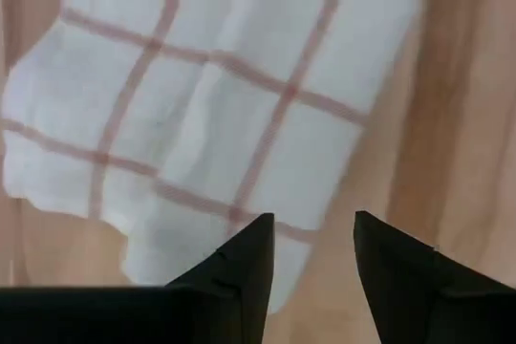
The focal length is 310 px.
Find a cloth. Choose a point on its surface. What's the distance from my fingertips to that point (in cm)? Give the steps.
Where the fingertips would meet: at (317, 229), depth ≈ 11.0 cm
Cloth: at (187, 104), depth ≈ 17.2 cm
Forward = object depth - fingertip depth = 17.2 - 11.0 = 6.2 cm
Right of the fingertips ≈ -6.7 cm
Down from the fingertips ≈ -5.9 cm
Total distance = sqrt(forward^2 + right^2 + down^2) = sqrt(6.2^2 + (-6.7)^2 + (-5.9)^2) = 10.9 cm
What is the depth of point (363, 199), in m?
0.184
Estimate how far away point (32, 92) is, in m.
0.173
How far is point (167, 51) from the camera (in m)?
0.168
